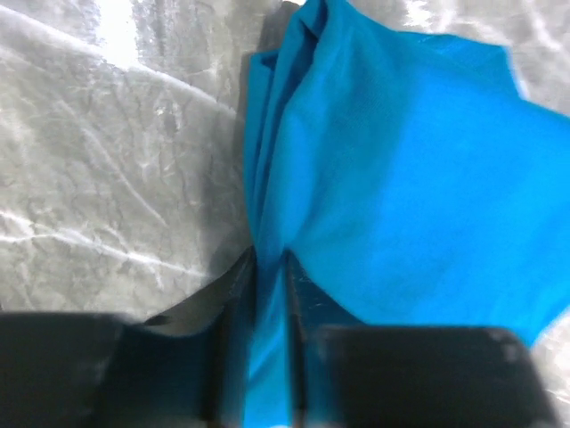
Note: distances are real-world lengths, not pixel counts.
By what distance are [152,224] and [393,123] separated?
0.364ft

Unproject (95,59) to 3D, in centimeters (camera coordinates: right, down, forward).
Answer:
(-6.6, -5.5, 12.2)

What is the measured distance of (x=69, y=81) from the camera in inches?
4.87

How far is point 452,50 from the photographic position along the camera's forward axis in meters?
0.135

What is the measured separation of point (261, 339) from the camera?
158mm

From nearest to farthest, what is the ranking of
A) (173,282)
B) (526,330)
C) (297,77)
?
(297,77) → (173,282) → (526,330)

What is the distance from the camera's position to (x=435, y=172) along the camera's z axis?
153mm

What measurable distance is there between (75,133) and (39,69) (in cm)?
2.3

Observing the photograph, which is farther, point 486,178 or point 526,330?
point 526,330

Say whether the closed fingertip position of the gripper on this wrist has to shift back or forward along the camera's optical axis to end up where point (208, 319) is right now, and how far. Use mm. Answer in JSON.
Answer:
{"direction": "back", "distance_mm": 74}

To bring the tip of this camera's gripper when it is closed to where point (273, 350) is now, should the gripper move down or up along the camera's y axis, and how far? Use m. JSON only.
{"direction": "down", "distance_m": 0.047}

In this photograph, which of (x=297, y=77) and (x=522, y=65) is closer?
(x=297, y=77)

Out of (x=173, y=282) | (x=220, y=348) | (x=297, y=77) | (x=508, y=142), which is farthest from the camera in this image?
(x=173, y=282)

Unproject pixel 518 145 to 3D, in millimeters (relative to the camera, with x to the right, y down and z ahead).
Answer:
(103, -31, 151)

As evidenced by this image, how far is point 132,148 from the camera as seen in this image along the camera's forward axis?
0.139 metres

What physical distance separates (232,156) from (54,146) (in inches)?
2.69

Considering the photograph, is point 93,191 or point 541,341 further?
point 541,341

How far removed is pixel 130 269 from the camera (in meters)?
0.165

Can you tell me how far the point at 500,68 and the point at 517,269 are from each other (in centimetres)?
11.5

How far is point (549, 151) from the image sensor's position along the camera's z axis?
0.154 metres

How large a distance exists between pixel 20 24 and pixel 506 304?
0.271m

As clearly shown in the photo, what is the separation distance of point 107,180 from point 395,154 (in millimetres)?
119

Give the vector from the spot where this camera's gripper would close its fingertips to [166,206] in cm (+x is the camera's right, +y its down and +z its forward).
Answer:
(-4.5, -2.2, 0.4)

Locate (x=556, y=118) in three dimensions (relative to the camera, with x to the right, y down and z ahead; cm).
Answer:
(11.8, -4.3, 15.0)

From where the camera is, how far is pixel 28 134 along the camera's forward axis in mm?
129

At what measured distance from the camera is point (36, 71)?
0.120 m

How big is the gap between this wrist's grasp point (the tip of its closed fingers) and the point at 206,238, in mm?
35
